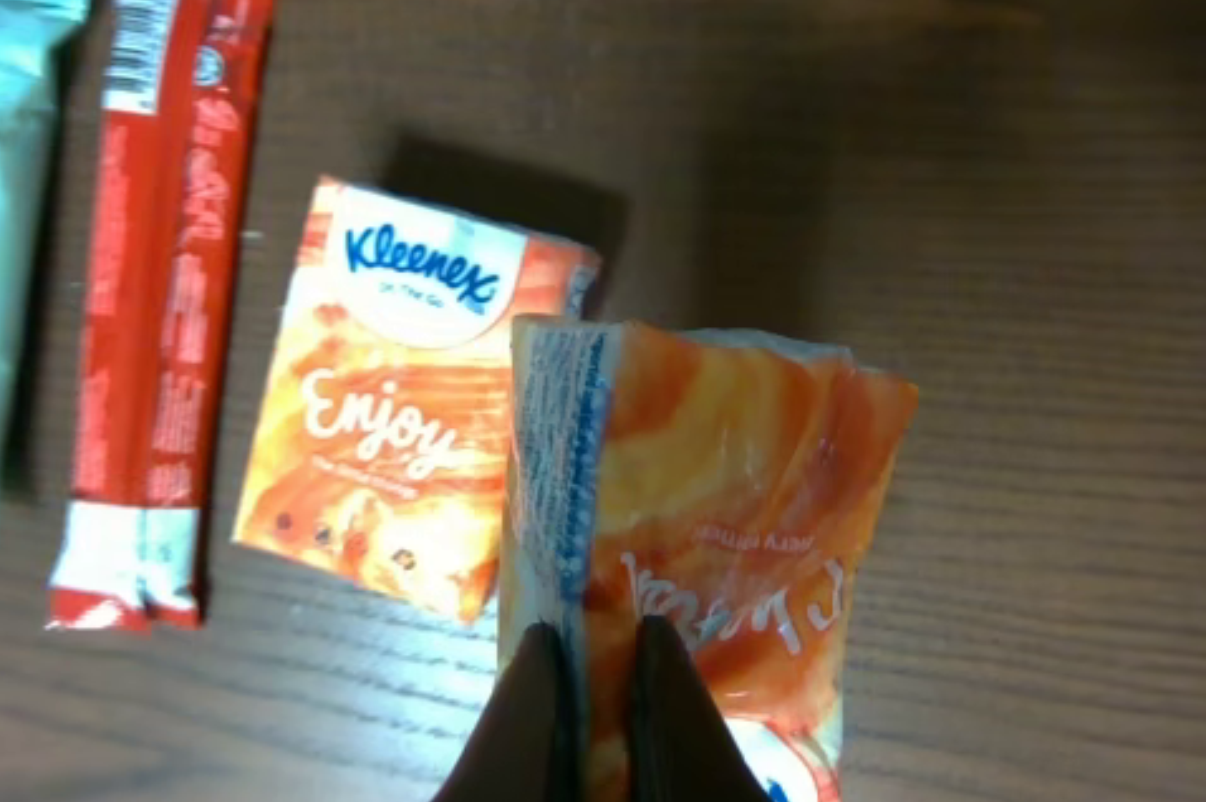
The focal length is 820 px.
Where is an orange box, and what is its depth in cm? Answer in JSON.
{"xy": [374, 488], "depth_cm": 15.2}
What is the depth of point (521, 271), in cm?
14.6
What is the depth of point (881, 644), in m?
0.176
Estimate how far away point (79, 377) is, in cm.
18.8
